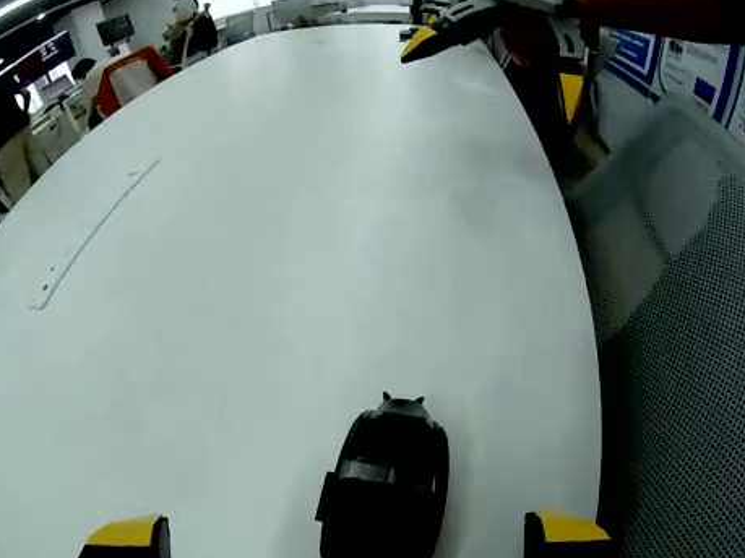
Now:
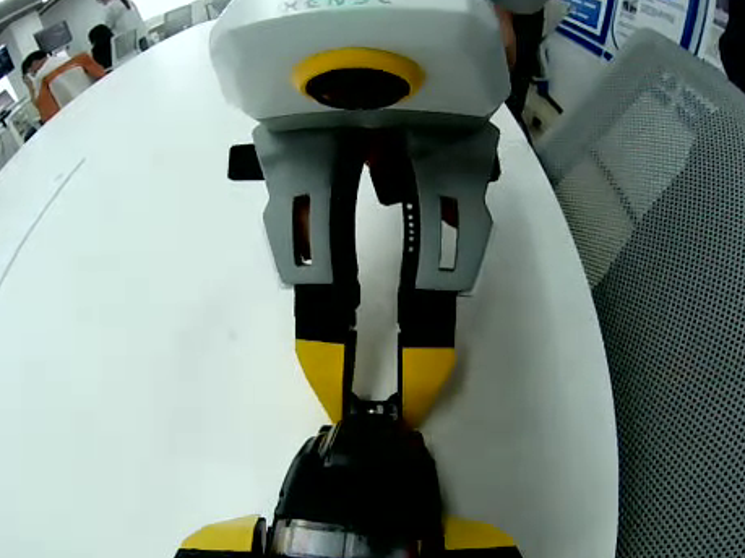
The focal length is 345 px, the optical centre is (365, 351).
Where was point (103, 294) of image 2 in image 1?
[177, 272]
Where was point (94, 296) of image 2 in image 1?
[169, 272]
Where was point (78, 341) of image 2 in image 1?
[151, 309]
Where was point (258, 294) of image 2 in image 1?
[322, 291]
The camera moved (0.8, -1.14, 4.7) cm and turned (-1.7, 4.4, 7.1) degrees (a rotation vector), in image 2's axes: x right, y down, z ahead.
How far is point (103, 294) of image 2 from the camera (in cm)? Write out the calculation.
In image 1: (177, 272)
Lens distortion: too large to triangulate
Estimated depth ≈ 21.2 cm
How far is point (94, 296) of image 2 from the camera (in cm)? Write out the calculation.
In image 1: (169, 272)
Lens distortion: too large to triangulate
Estimated depth ≈ 21.3 cm
